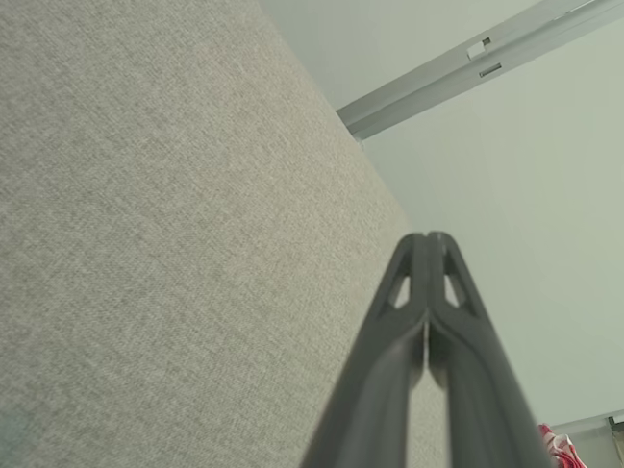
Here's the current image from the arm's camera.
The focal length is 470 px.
Please tell me whether the spot at pixel (3,199) or the spot at pixel (96,180) is farther from the camera.
spot at pixel (96,180)
Which would the camera see as farther away: the spot at pixel (395,66) or the spot at pixel (16,135)?
spot at pixel (395,66)
What distance is there between the spot at pixel (411,9) and the spot at pixel (96,180) in cm?
56
I need to know: is the spot at pixel (539,297) nearer the camera than the spot at pixel (411,9) is?
No
What's the distance to the spot at pixel (19,93) from the camera position in cm?
19
Give the 3D distance separating the spot at pixel (395,66) and the spot at pixel (3,199). Measure in cm.
60
